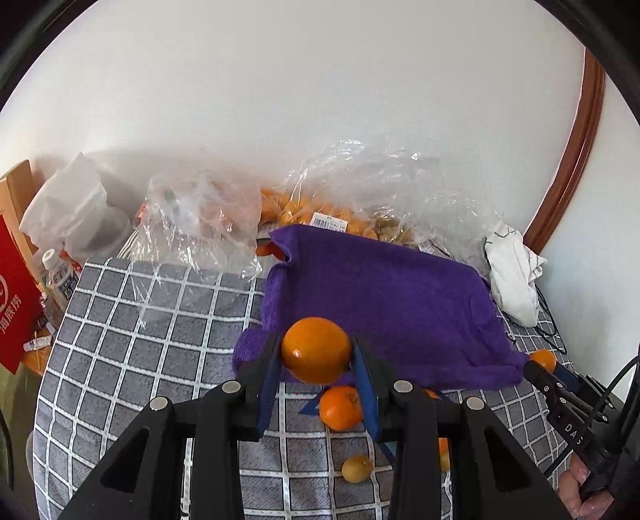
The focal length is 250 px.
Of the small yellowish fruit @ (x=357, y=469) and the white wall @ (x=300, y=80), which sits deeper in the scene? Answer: white wall
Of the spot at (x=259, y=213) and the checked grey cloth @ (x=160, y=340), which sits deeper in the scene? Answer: spot at (x=259, y=213)
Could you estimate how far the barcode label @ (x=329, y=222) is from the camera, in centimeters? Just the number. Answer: 38.4
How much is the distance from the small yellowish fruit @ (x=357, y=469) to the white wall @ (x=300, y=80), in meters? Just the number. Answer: 0.508
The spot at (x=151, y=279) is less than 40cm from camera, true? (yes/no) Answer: yes
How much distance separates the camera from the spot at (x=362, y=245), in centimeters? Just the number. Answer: 35.9
